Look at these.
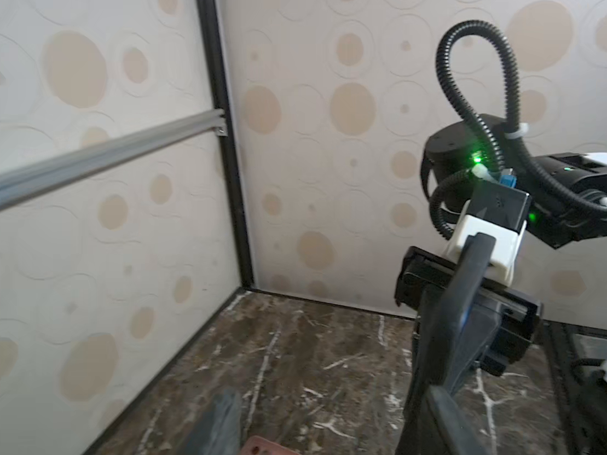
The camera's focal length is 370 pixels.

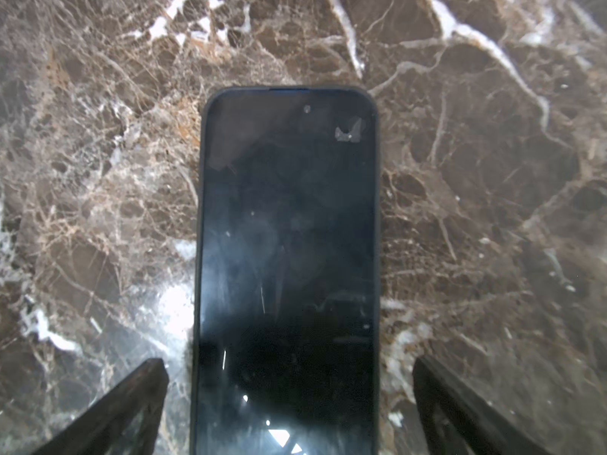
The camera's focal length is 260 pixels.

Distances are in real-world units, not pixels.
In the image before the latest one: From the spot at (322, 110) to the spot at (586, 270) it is 24.5 inches.
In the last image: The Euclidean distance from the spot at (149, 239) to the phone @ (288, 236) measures 2.5 inches.
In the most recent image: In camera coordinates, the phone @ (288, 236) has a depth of 4.1 inches.
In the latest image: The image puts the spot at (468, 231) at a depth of 4.5 inches.
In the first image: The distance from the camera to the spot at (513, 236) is 7.8 inches.
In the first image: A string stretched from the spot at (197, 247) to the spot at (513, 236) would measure 30.7 inches.
